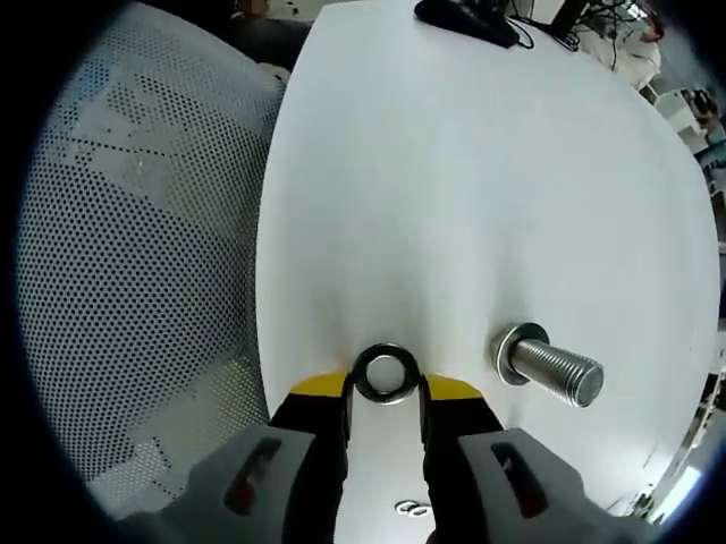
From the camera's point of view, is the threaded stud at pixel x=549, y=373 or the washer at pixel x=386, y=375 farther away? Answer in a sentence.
I think the washer.
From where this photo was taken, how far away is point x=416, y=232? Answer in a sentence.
The depth is 128 mm.
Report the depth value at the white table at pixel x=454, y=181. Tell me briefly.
Around 129 mm.
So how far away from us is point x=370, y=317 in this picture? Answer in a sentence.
It's roughly 126 mm from the lens.
